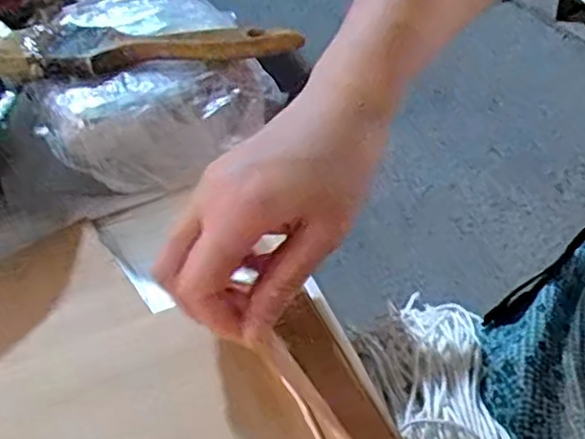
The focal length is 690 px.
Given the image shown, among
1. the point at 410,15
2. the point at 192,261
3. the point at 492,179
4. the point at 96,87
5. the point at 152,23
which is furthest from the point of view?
the point at 492,179

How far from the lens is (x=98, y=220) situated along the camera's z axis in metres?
0.41

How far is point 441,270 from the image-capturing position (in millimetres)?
1183

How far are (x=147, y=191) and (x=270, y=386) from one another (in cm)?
15.4

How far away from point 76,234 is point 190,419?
0.465 ft

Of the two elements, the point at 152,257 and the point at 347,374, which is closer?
the point at 347,374

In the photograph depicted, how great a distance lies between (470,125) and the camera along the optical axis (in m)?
1.42

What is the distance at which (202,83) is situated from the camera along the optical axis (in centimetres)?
39.7

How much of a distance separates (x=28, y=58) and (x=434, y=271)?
0.89 m

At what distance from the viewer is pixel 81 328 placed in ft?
1.18

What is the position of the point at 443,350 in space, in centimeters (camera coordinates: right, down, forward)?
(9.1, 7.9, 41.2)

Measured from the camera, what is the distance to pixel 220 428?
0.31 m

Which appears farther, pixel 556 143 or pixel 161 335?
pixel 556 143

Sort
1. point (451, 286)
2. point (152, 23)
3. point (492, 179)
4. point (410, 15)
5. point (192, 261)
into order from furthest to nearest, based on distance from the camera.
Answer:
point (492, 179), point (451, 286), point (152, 23), point (410, 15), point (192, 261)

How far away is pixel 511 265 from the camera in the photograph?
3.881 ft

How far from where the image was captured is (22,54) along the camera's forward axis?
402mm

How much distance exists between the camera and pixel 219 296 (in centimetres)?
30.4

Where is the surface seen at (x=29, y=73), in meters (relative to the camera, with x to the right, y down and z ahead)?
(-0.151, -0.084, 0.403)

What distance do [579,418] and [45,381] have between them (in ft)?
0.83

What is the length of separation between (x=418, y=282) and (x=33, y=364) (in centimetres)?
91.4

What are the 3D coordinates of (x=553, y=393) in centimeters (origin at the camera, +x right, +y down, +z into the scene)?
(13.1, 8.8, 34.3)

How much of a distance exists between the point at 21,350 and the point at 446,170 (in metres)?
1.12

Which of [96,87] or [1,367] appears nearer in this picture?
[1,367]
